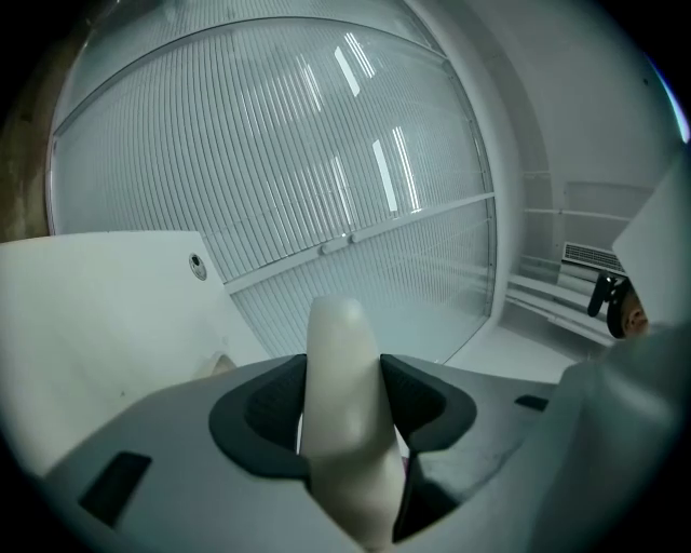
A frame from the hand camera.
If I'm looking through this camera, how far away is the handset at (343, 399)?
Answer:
2.7 inches
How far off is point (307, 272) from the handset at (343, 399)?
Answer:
18.9 inches
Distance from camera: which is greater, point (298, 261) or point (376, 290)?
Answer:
point (376, 290)
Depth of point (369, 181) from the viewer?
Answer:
21.0 inches
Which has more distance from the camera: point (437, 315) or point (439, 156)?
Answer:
point (437, 315)
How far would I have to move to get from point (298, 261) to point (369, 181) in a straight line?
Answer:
14.7 inches
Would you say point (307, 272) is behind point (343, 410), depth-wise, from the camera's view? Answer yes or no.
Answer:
yes
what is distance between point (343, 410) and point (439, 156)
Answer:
39.1 inches
